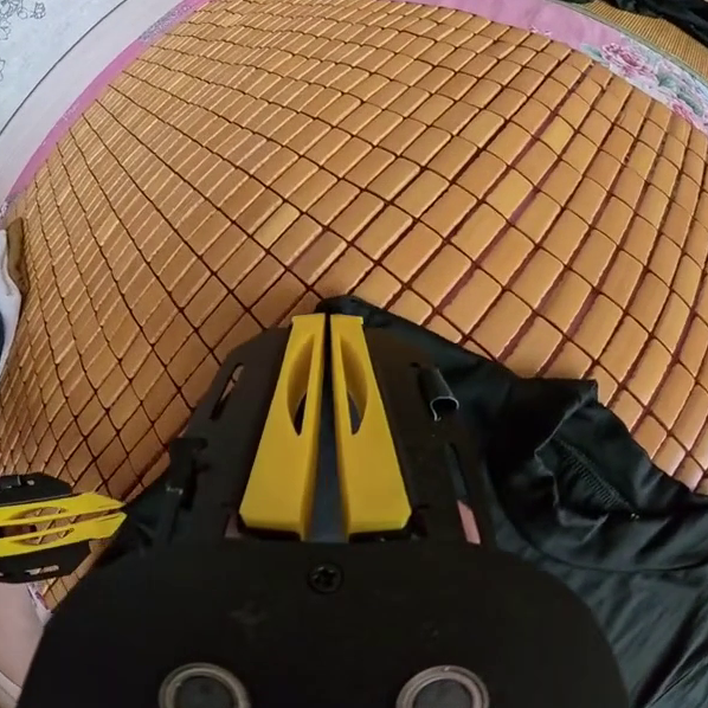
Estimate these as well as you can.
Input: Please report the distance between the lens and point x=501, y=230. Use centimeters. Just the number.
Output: 19.9
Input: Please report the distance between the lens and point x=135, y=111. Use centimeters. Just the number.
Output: 33.7
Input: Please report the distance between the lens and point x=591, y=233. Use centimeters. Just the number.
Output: 18.5
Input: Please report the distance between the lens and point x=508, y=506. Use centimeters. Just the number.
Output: 16.4
